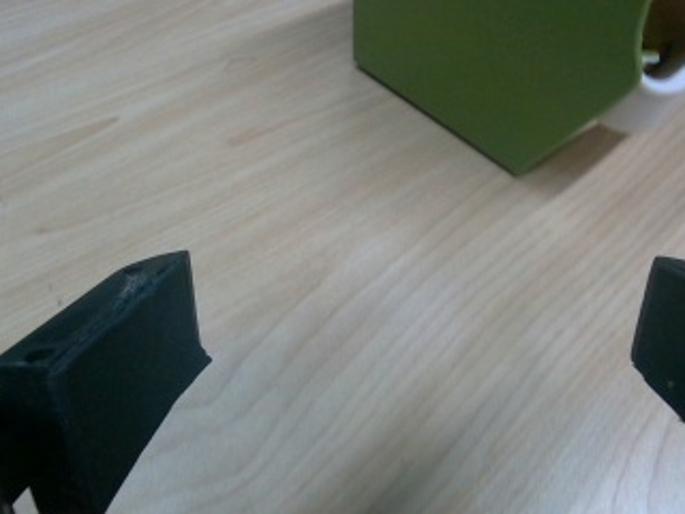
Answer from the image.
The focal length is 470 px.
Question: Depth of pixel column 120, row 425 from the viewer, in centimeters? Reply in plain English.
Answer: Pixel column 120, row 425 appears at a camera distance of 6.9 centimeters.

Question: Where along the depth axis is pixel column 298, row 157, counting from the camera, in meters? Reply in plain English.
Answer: The depth of pixel column 298, row 157 is 0.226 meters.

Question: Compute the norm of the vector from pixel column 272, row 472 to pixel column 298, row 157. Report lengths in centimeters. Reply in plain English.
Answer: A straight line from pixel column 272, row 472 to pixel column 298, row 157 would be 14.0 centimeters long.

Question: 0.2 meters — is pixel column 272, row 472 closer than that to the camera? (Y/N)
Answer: Y.

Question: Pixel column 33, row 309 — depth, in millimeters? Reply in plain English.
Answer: In this image, the depth of pixel column 33, row 309 is roughly 181 millimeters.

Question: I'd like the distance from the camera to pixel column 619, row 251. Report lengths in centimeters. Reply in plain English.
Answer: From the viewpoint of this photo, pixel column 619, row 251 is 18.9 centimeters away.

